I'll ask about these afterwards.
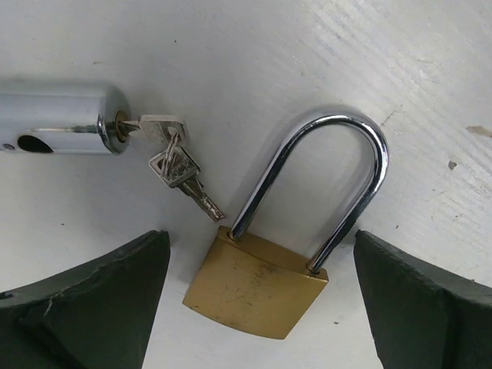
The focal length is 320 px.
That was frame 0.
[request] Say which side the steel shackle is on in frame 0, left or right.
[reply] Right
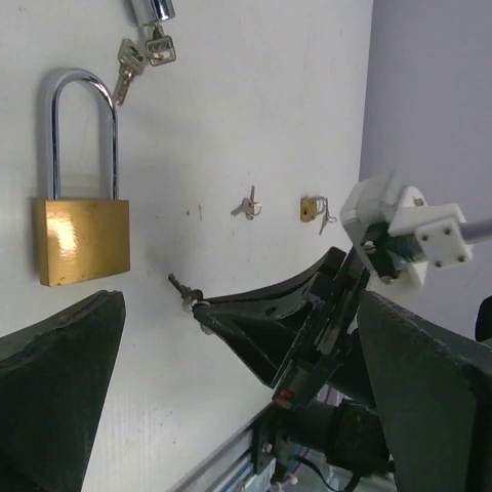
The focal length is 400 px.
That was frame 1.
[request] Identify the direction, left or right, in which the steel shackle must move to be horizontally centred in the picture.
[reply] Right
